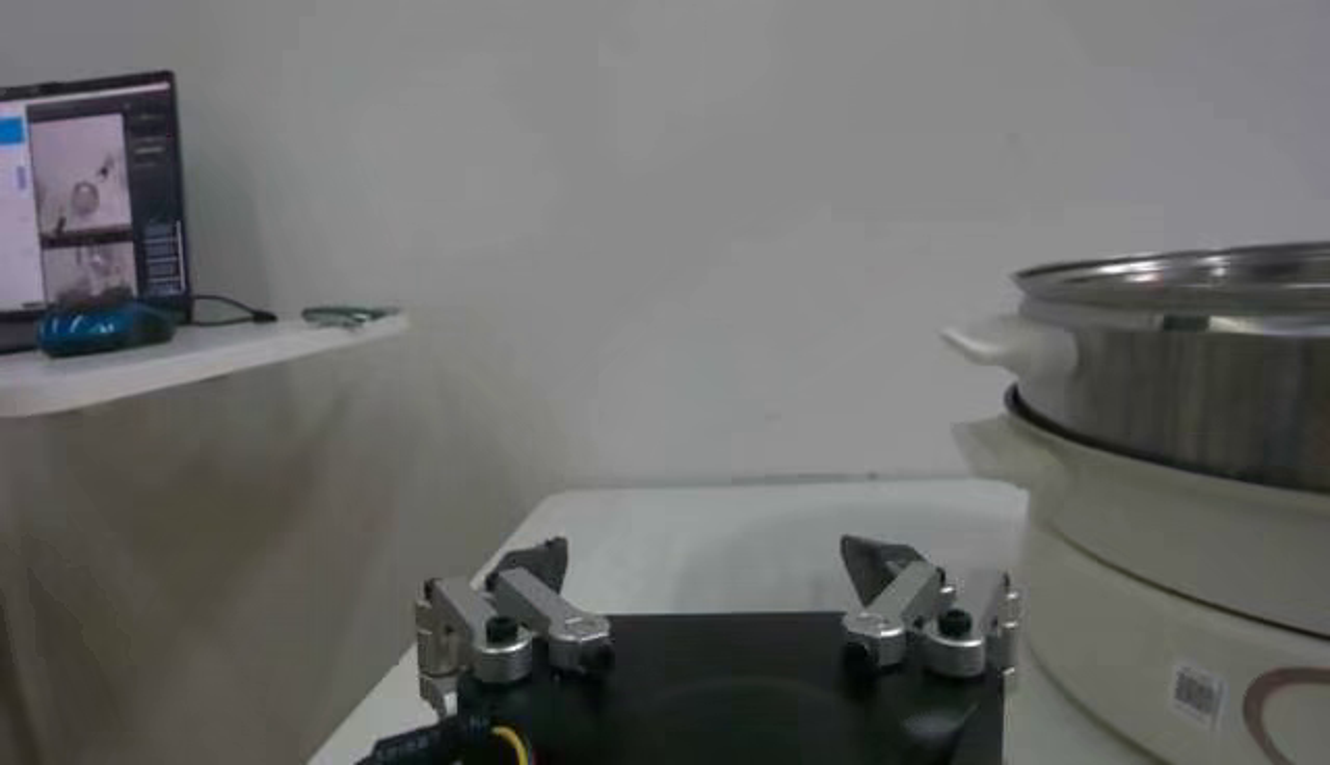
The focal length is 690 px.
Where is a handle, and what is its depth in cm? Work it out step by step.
Position in the image: (1013, 344)
Edge pixels: (956, 329), (1076, 364)
Apparent span = √((1076 − 956)² + (364 − 329)²) = 125 px
Physical span ≈ 6.2 cm
Distance = focal length × physical span / apparent span = 690 × 6.2 / 125 = 34.2 cm
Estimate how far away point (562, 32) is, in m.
0.665
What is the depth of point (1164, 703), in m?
0.293
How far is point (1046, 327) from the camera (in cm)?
33.1
